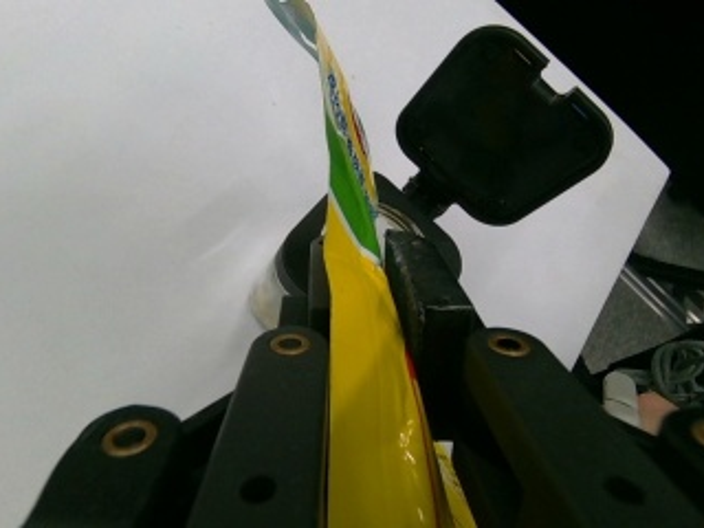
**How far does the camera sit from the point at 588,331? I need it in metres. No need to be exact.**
Its depth is about 0.36 m.

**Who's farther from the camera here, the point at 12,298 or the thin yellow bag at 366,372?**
the point at 12,298

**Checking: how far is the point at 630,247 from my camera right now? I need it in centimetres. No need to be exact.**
It's about 40 cm away.

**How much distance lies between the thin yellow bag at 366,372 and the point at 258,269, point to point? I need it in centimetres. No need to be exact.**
About 21 cm, straight-line.

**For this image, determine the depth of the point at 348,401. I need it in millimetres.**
Close to 76 mm.

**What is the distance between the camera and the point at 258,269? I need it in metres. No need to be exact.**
The camera is 0.28 m from the point at 258,269.

